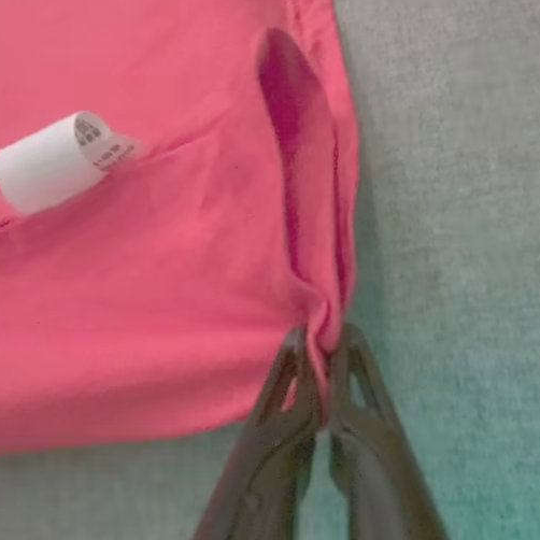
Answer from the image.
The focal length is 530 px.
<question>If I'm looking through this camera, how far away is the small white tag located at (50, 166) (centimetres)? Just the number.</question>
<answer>14.5</answer>
